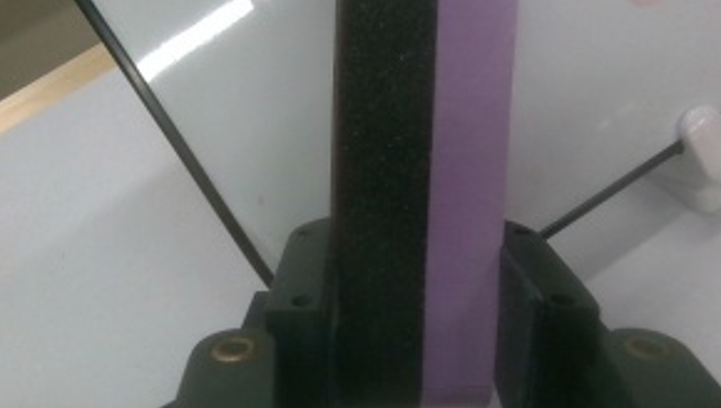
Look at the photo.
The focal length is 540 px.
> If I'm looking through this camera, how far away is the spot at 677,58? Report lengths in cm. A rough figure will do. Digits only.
15
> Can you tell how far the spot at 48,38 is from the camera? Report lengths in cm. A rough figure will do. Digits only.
118
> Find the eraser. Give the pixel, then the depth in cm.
426,155, 9 centimetres
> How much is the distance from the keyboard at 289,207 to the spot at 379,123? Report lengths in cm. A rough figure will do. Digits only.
Keyboard not found.
